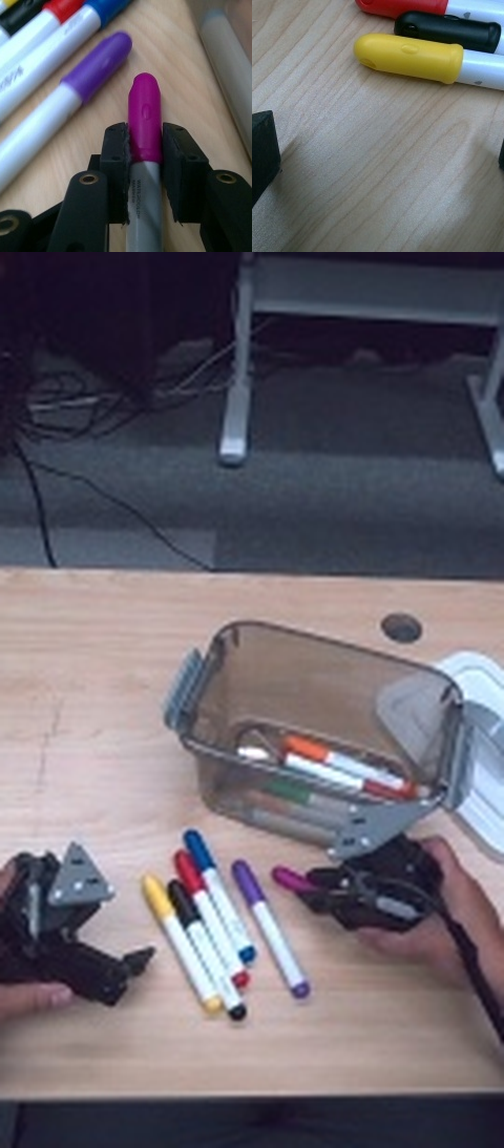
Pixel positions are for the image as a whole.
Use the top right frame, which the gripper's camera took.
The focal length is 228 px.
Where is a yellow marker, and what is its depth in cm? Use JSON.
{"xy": [408, 57], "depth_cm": 9.7}
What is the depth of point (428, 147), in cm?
9.7
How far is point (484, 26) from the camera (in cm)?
10.2
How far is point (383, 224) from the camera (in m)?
0.085
